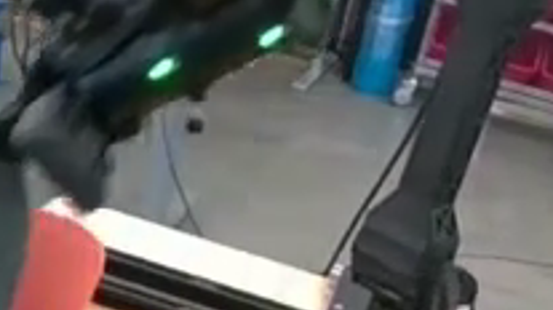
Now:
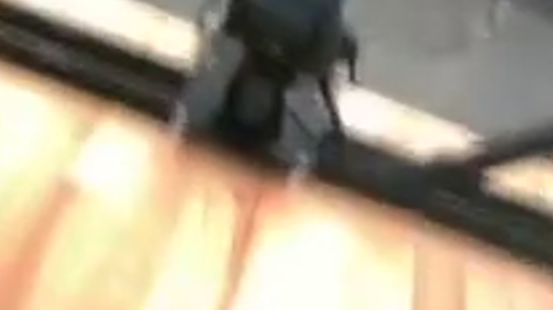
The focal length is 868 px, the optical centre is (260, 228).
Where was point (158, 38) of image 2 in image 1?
[288, 293]
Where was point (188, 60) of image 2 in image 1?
out of view
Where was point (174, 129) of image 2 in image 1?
out of view
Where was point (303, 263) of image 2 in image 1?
out of view
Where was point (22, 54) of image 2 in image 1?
out of view
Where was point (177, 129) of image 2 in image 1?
out of view
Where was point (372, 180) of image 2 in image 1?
out of view
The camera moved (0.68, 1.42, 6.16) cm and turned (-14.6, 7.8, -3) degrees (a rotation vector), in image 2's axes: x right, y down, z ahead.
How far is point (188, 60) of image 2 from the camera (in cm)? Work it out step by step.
In image 1: out of view, so can't triangulate
Depth by eye ≈ 80.3 cm
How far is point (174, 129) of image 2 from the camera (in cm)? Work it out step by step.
In image 1: out of view, so can't triangulate
Depth by eye ≈ 74.0 cm
